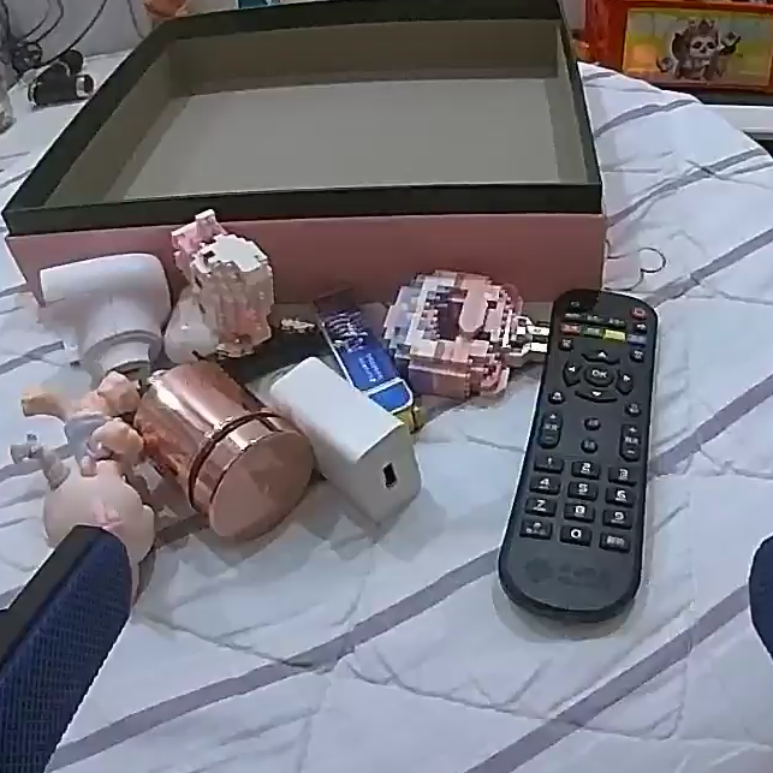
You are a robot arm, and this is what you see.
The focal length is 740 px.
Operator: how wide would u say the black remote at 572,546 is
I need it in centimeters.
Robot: 4.2
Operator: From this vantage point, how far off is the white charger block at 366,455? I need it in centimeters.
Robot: 23.1
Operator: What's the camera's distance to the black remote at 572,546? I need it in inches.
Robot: 8.8
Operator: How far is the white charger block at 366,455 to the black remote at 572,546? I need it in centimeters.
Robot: 7.1
